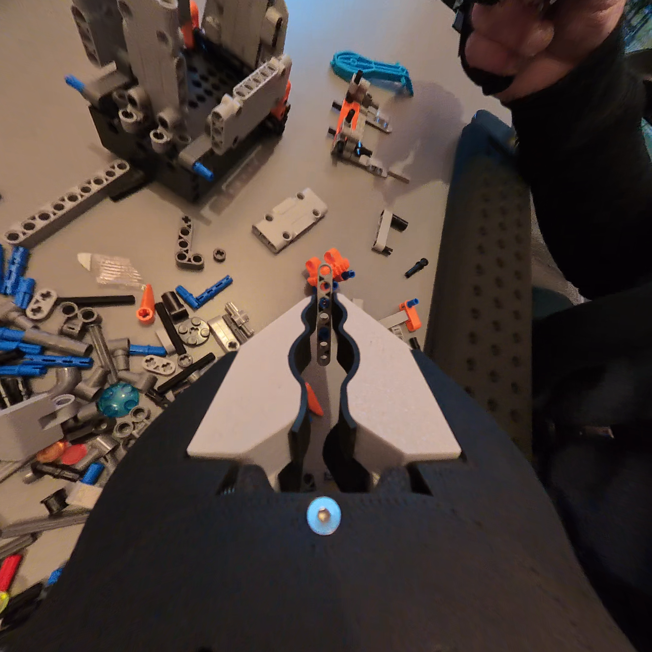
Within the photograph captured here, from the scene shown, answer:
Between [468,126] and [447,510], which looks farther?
[468,126]

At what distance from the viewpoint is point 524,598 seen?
0.132ft

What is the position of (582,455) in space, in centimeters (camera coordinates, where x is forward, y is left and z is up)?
(20.5, -19.3, -9.7)

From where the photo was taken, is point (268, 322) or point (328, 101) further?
point (328, 101)

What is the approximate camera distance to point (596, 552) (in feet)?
0.58

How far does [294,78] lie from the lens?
23.8 centimetres

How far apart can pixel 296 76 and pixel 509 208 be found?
0.773ft

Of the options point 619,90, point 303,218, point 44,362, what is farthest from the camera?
point 619,90

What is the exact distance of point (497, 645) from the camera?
36mm

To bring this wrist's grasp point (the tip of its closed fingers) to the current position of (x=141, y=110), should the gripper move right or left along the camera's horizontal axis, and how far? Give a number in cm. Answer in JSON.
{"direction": "left", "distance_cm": 9.4}

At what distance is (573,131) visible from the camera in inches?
9.56

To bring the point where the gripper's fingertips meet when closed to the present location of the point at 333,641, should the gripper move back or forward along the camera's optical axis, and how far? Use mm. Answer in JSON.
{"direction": "back", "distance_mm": 115}

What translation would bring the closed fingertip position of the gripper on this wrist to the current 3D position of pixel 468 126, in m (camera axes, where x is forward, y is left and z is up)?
(0.148, -0.156, 0.203)

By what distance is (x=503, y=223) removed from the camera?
0.26 metres

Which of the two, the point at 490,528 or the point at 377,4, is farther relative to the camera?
the point at 377,4

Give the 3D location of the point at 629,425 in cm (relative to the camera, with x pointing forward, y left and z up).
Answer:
(19.2, -21.3, -7.0)

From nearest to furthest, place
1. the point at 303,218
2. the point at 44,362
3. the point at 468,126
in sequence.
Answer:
1. the point at 44,362
2. the point at 303,218
3. the point at 468,126

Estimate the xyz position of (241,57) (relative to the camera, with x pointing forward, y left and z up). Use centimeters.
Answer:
(17.4, 5.4, 17.0)

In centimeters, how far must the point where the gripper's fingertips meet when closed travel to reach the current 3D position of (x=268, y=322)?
4.4

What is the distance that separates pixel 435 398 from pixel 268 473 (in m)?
0.05

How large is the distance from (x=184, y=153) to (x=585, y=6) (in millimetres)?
289

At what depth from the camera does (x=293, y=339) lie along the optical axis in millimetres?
100

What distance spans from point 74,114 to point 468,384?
0.992 ft

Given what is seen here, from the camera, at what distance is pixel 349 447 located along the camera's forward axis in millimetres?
73

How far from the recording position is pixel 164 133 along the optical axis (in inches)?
5.53

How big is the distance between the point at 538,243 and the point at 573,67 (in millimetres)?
285

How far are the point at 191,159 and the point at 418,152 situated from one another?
229 millimetres
